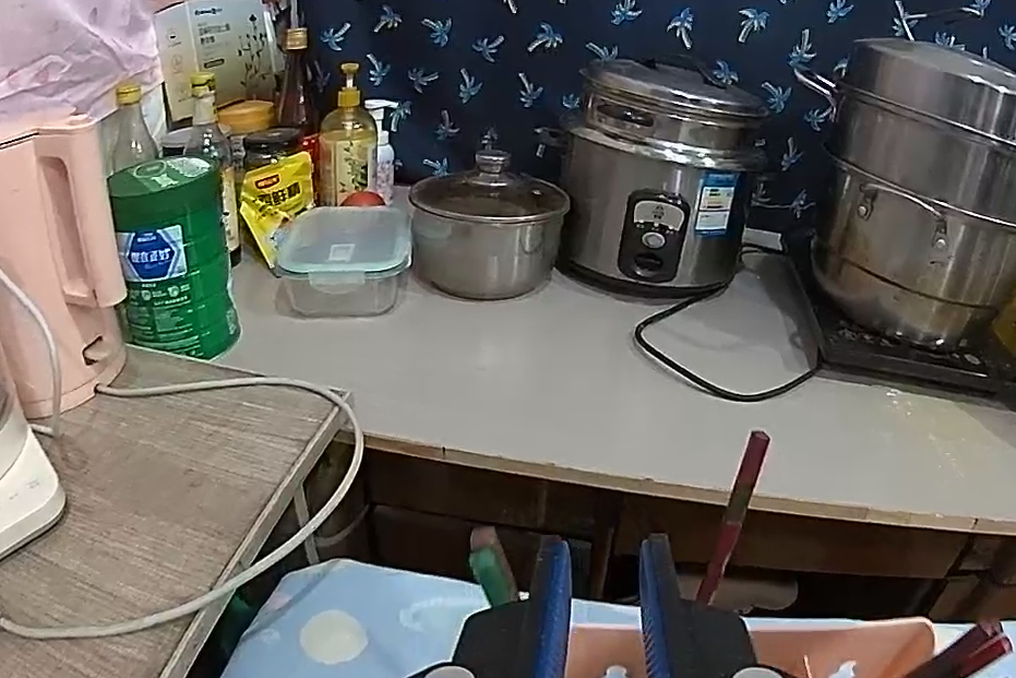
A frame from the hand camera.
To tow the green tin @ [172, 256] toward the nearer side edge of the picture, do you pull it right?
No
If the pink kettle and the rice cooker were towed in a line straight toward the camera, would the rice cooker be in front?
No
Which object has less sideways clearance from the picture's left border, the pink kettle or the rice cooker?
The pink kettle
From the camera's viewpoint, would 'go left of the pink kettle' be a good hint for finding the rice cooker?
No
